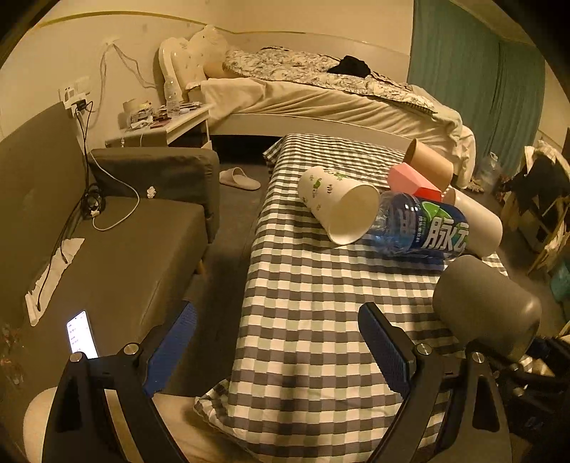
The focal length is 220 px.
- Someone says the tan cup at column 420, row 156 is nearer to the camera than the white paper cup at column 345, row 204. Are they right?
- No.
- In normalised coordinates running from -1 at the left edge to +1 at the right edge, is the tan cup at column 420, row 156's horizontal coordinate positive or negative?
- Positive.
- To stretch a string straight from the camera to one object, which needs the longer string, the white paper cup at column 345, row 204 or the tan cup at column 420, row 156?
- The tan cup.
- If air were blown at the tan cup at column 420, row 156 from the photo's middle outward, which way would the tan cup at column 420, row 156 be pushed, right or left?
- Right.
